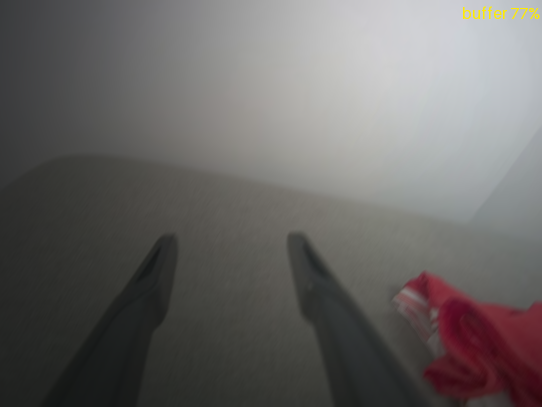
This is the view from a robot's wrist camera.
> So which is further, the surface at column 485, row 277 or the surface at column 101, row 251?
The surface at column 485, row 277.
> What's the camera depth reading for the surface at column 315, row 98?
57.7 centimetres.
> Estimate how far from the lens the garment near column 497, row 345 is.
22.6 centimetres.
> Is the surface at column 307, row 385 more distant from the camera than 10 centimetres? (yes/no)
Yes.
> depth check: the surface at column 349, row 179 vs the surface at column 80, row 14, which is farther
The surface at column 349, row 179.
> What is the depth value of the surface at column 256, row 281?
28.1 centimetres.
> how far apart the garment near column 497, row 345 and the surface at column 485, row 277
18.4 centimetres.
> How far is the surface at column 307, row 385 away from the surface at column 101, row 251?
22.0 centimetres.
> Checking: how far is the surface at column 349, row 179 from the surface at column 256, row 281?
48.3 centimetres.
